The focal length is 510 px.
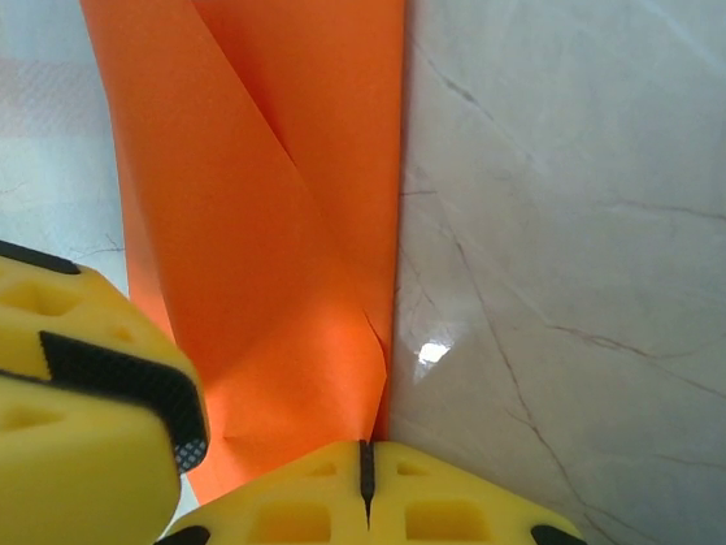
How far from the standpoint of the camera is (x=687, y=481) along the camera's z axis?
5.9 cm

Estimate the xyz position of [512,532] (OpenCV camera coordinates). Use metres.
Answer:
(0.018, 0.032, 0.061)

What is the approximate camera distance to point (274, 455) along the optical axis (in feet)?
0.351

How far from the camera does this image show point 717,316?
0.053 meters

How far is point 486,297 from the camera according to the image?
0.071 m

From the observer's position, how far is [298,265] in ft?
0.294

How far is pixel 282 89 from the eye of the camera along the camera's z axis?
0.083 metres

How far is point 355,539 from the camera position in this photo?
61 millimetres

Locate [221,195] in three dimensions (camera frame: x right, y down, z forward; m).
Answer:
(-0.026, -0.014, 0.093)

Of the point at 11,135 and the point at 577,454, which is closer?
the point at 577,454

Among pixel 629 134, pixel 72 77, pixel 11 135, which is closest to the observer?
pixel 629 134

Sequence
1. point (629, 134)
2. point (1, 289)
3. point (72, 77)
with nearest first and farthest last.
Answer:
point (629, 134) → point (1, 289) → point (72, 77)

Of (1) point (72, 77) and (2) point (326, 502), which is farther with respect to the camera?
(1) point (72, 77)

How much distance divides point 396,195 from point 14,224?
0.198 meters

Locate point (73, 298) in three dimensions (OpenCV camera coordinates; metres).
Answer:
(-0.047, 0.004, 0.081)

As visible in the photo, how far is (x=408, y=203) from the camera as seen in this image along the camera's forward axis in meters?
0.076

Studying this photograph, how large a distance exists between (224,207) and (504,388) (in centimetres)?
5.8

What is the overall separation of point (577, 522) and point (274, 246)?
0.064 meters

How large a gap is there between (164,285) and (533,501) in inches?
3.12

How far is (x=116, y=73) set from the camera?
92 mm

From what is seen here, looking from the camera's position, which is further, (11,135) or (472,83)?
(11,135)

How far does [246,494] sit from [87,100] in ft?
0.383

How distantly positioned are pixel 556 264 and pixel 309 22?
0.050 meters
